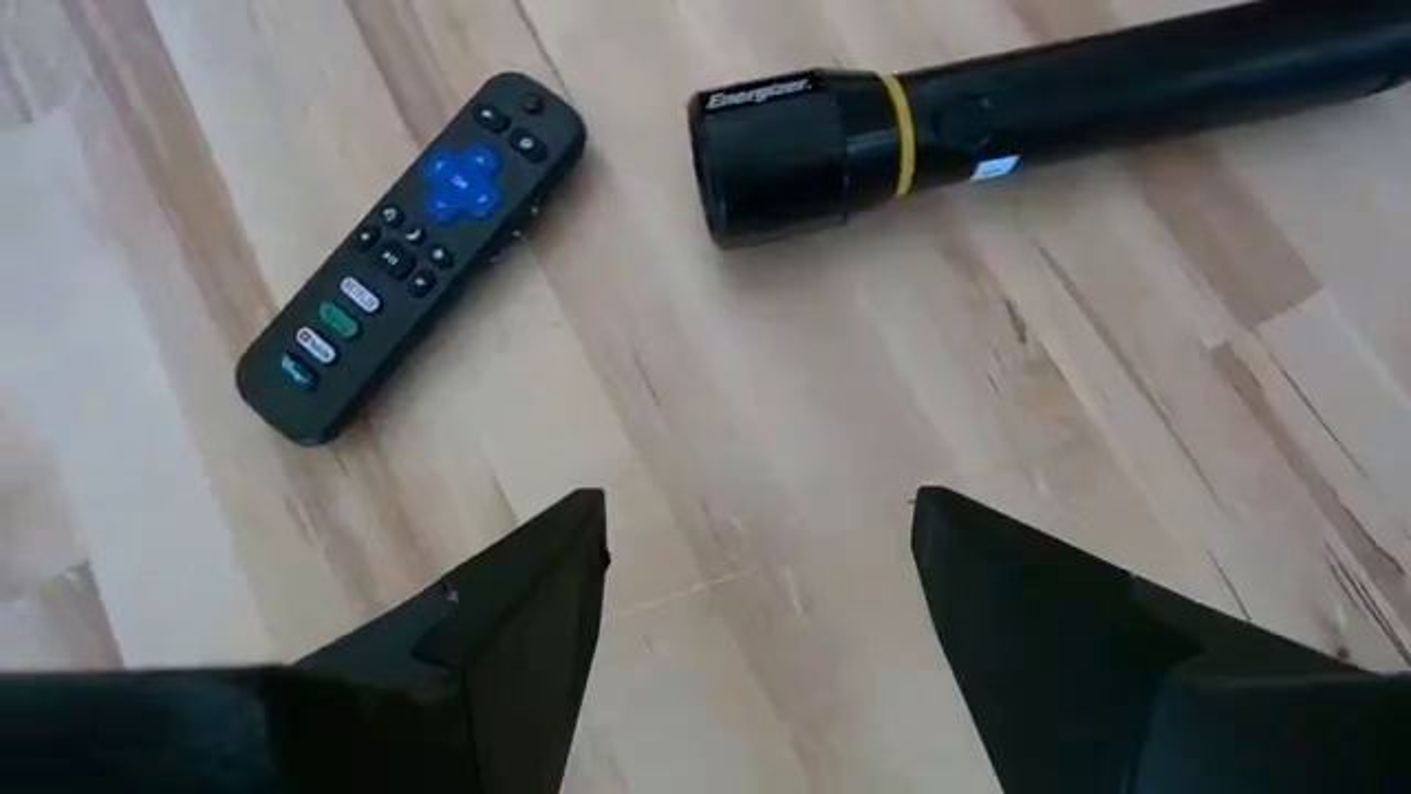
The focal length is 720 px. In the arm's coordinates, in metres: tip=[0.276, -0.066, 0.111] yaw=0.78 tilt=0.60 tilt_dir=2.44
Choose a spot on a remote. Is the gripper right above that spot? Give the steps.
Remote: pixel (406, 232)
Going straight down, the gripper lands at: (760, 549)
Offset right in the picture ≈ -0.109 m
Offset up in the picture ≈ 0.097 m
Picture right, in the arm's axes = (cos(yaw), sin(yaw)) = (cos(0.78), sin(0.78)) = (0.711, 0.703)
Picture up, in the arm's axes = (-sin(yaw), cos(yaw)) = (-0.703, 0.711)
Move = offset right * picture right + offset up * picture up = -0.109 * (0.711, 0.703) + 0.097 * (-0.703, 0.711) = (-0.146, -0.008) m
New position = tip + move = (0.276, -0.066) + (-0.146, -0.008) = (0.130, -0.074) m
Distance to move = sqrt((-0.146)^2 + (-0.008)^2) = 0.146 m
Lined up (within 0.02 m)? 0.146 >= 0.02, so no
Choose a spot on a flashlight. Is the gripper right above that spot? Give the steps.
Flashlight: pixel (1037, 111)
Going straight down, the gripper lands at: (760, 549)
Offset right in the picture ≈ 0.085 m
Offset up in the picture ≈ 0.126 m
Picture right, in the arm's axes = (cos(yaw), sin(yaw)) = (cos(0.78), sin(0.78)) = (0.711, 0.703)
Picture up, in the arm's axes = (-sin(yaw), cos(yaw)) = (-0.703, 0.711)
Move = offset right * picture right + offset up * picture up = 0.085 * (0.711, 0.703) + 0.126 * (-0.703, 0.711) = (-0.028, 0.149) m
New position = tip + move = (0.276, -0.066) + (-0.028, 0.149) = (0.248, 0.083) m
Distance to move = sqrt((-0.028)^2 + 0.149^2) = 0.152 m
Lined up (within 0.02 m)? 0.152 >= 0.02, so no
